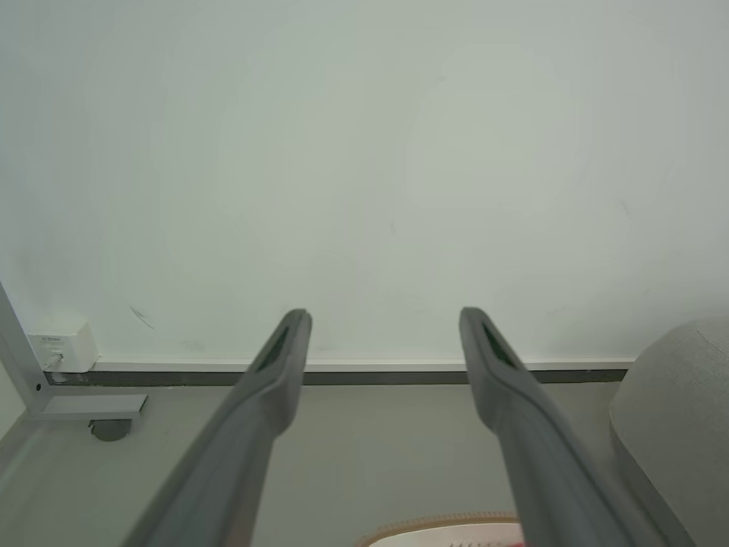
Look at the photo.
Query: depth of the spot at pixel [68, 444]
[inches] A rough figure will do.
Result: Maybe 26 inches.
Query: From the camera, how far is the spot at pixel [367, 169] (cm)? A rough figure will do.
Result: It's 61 centimetres away.
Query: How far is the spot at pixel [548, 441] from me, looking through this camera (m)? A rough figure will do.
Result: Around 0.06 metres.
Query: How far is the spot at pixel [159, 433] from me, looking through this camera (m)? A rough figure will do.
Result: 0.68 metres or so.
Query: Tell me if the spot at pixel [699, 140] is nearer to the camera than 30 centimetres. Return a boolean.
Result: False
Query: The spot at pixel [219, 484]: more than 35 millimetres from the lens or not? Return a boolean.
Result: True
